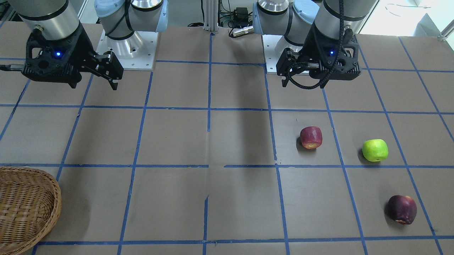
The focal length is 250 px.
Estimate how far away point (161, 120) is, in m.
0.94
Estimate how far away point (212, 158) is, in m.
0.87
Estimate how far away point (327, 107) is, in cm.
99.5
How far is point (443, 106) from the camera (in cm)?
103.3
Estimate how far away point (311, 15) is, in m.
0.91
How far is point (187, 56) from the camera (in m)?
1.10
